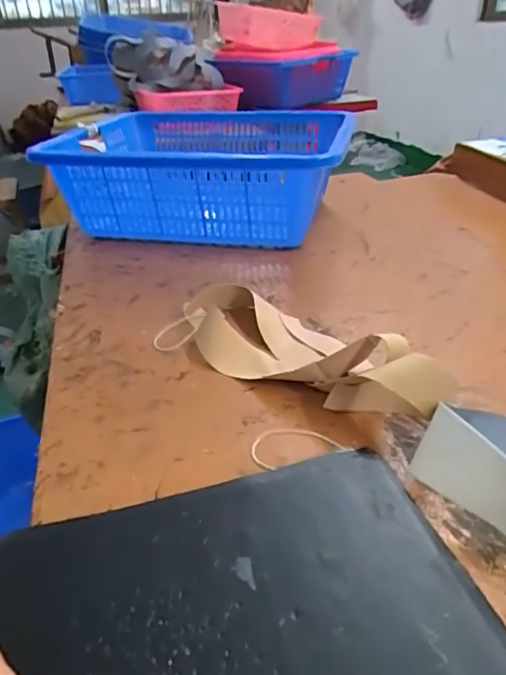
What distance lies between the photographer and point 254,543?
1.197 feet

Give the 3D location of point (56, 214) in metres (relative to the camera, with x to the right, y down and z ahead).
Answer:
(-0.567, -0.354, 1.476)

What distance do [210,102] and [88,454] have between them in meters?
1.34

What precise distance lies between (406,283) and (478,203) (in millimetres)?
447

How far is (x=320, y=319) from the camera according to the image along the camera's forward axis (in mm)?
669

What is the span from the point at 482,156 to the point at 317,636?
1087mm

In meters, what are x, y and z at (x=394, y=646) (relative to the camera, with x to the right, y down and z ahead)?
(0.085, 0.184, 0.304)

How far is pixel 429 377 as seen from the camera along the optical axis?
0.44m

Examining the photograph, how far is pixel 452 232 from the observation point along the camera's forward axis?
33.83 inches

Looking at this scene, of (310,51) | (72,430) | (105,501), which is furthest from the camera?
(310,51)

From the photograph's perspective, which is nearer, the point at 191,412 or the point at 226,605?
the point at 226,605

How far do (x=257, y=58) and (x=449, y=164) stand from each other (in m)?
0.75

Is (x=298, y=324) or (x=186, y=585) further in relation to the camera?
(x=298, y=324)

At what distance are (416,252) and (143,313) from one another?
432 millimetres

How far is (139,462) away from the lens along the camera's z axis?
1.514 feet

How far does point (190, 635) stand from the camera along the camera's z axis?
315mm

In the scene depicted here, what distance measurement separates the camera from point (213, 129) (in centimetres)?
110.1

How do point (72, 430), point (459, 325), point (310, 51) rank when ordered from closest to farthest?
point (72, 430)
point (459, 325)
point (310, 51)

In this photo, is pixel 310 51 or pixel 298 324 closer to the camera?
pixel 298 324

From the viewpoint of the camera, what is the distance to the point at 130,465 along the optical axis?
18.11 inches

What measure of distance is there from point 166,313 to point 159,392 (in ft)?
0.56

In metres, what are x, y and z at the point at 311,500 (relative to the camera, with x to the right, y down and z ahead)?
(0.046, 0.126, 0.395)

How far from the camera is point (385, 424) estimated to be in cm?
49.7
